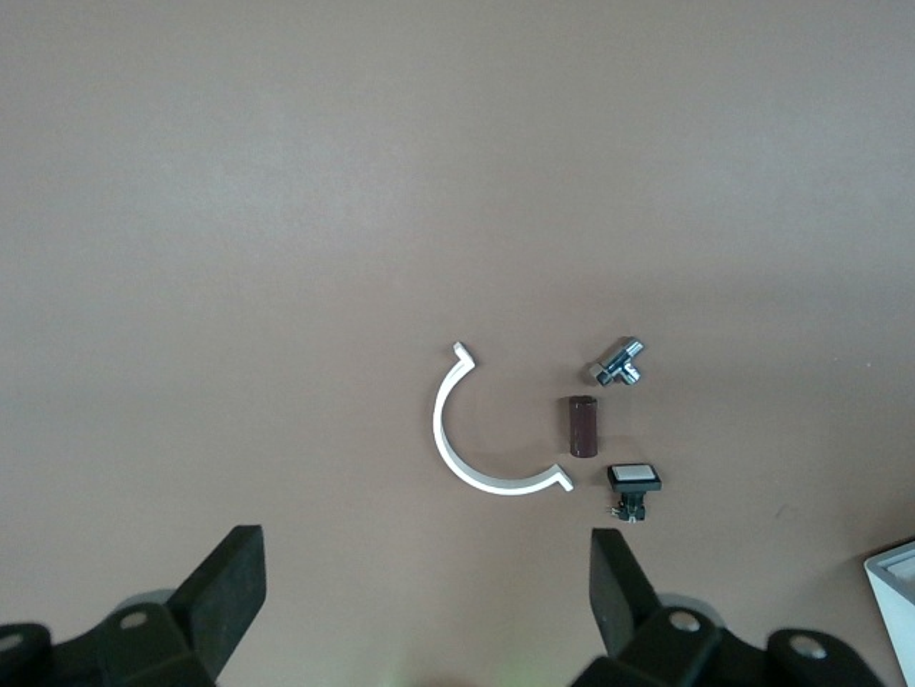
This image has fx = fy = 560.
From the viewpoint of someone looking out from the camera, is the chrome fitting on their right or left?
right

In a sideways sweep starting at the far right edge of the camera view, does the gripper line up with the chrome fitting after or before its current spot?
before

